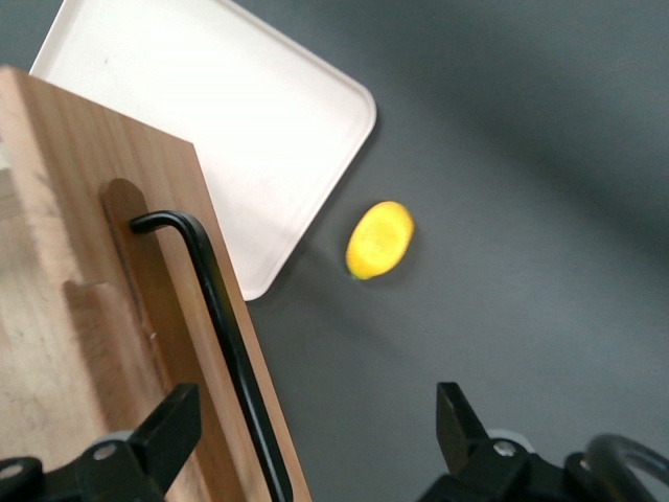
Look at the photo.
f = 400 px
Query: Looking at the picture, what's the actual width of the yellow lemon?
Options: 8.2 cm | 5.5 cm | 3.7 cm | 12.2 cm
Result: 5.5 cm
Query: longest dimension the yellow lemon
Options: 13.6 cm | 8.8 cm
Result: 8.8 cm
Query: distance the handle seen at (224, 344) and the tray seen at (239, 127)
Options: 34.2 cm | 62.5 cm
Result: 34.2 cm
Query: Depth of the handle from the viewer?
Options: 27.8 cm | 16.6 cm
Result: 16.6 cm
